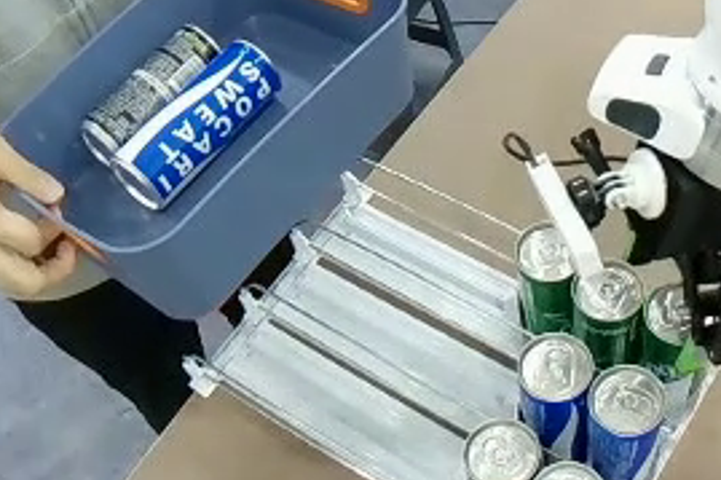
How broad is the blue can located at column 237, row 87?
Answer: My estimate is 0.051 meters.
